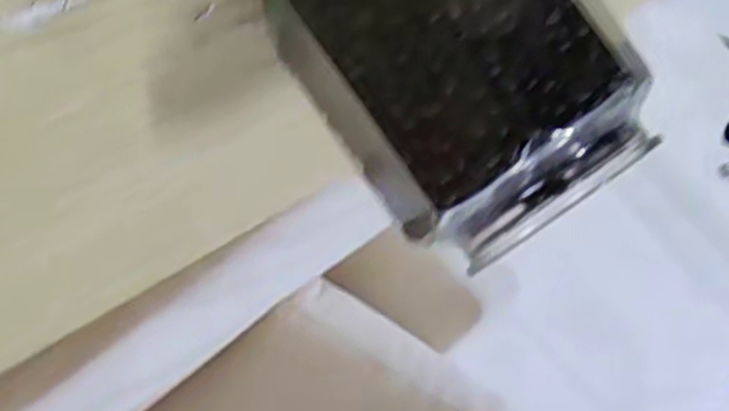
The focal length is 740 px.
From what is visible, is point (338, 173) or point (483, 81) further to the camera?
point (338, 173)

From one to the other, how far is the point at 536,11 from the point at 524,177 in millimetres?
57

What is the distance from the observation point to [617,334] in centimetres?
65.4

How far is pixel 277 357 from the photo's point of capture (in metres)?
0.588

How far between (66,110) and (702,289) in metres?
0.611

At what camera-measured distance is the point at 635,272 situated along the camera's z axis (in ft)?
2.262

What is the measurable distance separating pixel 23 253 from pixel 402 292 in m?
0.322

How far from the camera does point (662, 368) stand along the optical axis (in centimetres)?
64.7

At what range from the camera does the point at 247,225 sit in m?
0.611

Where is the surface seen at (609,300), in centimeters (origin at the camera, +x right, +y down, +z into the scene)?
(23.0, 8.9, 66.8)

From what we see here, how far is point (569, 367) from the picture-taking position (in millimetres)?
628

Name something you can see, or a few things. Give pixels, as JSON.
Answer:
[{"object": "glass jar", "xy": [451, 41]}]

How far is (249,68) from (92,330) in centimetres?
30.0

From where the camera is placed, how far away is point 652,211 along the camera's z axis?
0.730 m

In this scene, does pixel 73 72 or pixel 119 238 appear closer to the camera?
pixel 73 72

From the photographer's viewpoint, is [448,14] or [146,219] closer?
[448,14]

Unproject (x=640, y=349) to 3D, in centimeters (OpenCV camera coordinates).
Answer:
(25.6, 13.2, 65.2)

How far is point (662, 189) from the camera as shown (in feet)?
2.450
